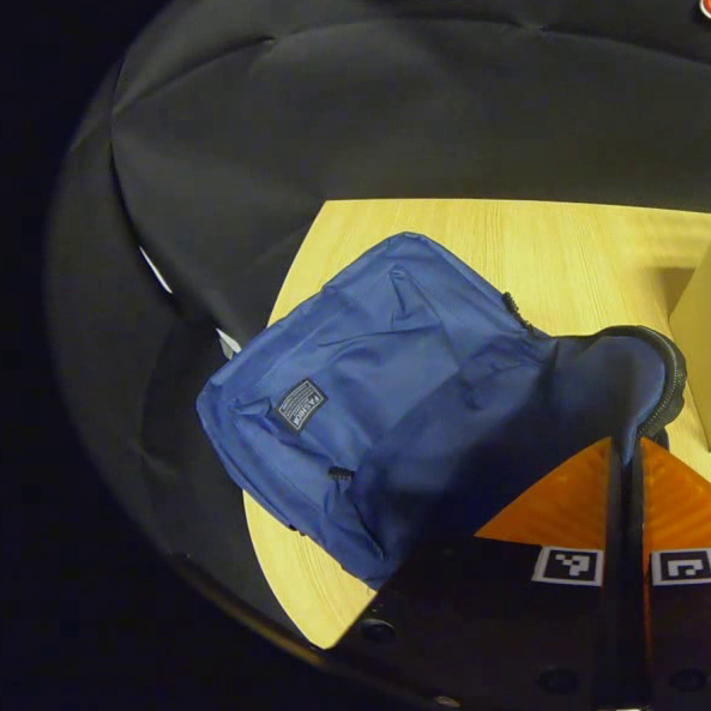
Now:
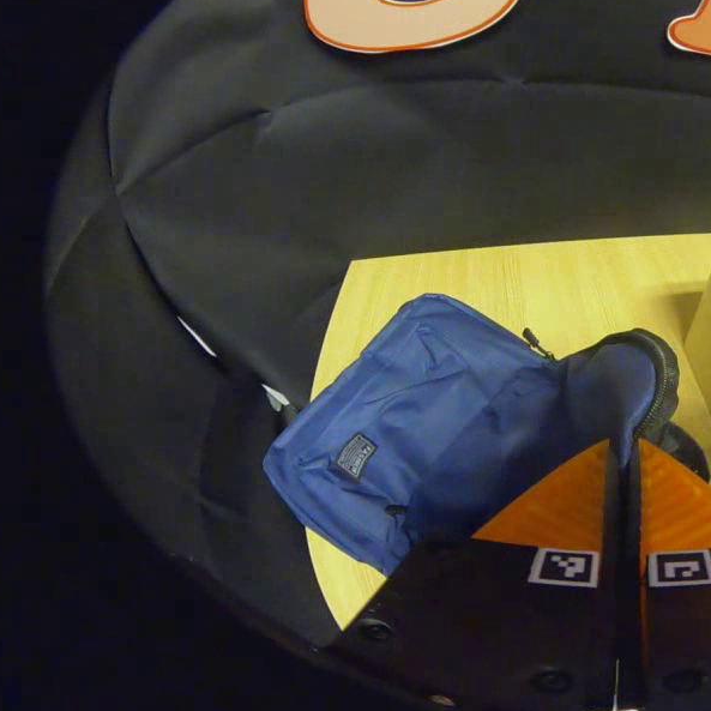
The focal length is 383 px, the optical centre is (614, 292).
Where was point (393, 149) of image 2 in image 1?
[393, 85]
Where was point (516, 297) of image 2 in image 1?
[496, 251]
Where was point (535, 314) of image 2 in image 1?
[514, 270]
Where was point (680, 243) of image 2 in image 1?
[672, 218]
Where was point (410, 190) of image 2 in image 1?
[402, 130]
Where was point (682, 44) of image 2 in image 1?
out of view
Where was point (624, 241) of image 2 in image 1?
[614, 210]
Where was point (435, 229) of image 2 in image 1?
[421, 176]
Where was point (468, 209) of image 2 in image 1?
[458, 157]
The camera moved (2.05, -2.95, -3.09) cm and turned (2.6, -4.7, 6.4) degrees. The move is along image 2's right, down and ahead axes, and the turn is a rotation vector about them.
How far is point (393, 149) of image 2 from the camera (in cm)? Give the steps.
Match in image 1: (393, 85)
Lens distortion: too large to triangulate
Estimated depth: about 43.2 cm
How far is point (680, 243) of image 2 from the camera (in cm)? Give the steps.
Match in image 1: (672, 218)
Lens distortion: too large to triangulate
Estimated depth: about 69.1 cm
